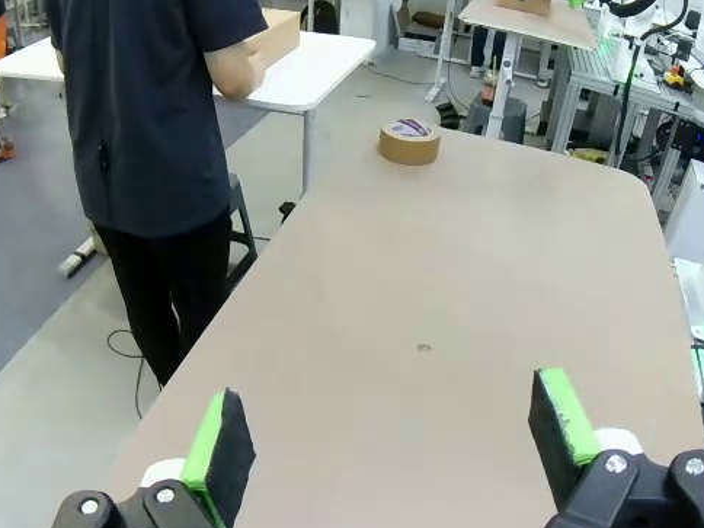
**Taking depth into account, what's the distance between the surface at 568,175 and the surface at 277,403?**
70 cm

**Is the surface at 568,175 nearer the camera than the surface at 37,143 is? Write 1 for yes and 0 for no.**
1

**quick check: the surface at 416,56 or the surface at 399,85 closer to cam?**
The surface at 399,85

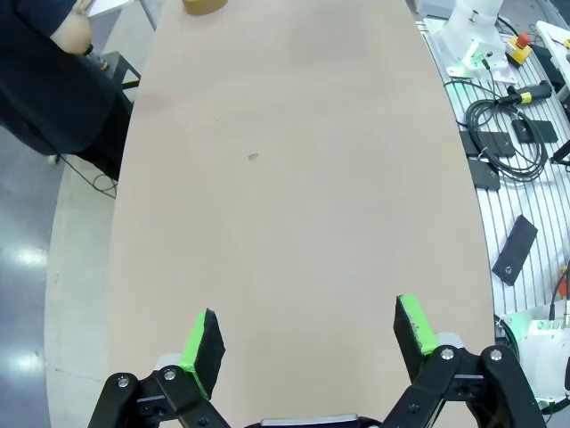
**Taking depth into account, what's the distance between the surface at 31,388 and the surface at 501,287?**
214 cm

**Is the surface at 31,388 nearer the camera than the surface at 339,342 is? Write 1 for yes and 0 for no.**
0

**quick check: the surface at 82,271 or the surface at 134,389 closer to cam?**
The surface at 134,389

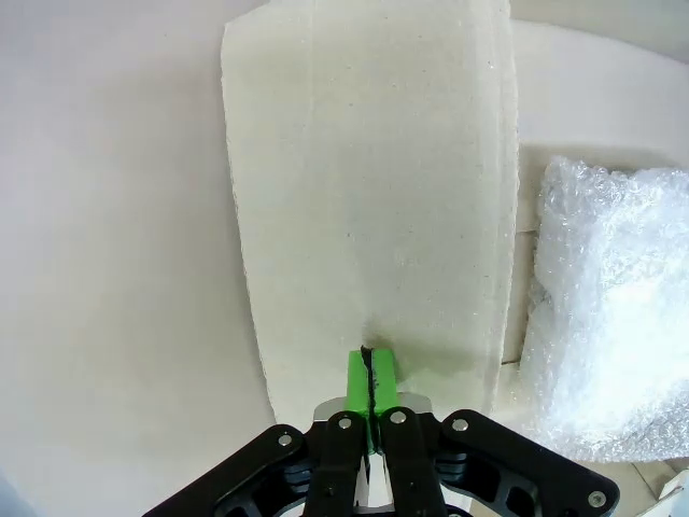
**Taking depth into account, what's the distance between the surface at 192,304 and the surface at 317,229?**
10 cm

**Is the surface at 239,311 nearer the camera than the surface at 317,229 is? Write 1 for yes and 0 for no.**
0

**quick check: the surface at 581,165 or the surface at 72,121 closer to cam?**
The surface at 72,121

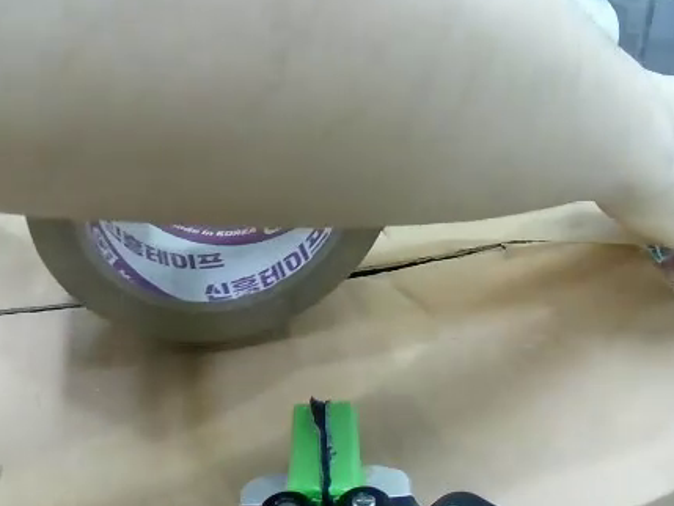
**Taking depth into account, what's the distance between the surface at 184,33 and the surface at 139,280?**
10 cm

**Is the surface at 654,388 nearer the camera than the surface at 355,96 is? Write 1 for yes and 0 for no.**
0

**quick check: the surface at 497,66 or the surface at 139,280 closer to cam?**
The surface at 497,66

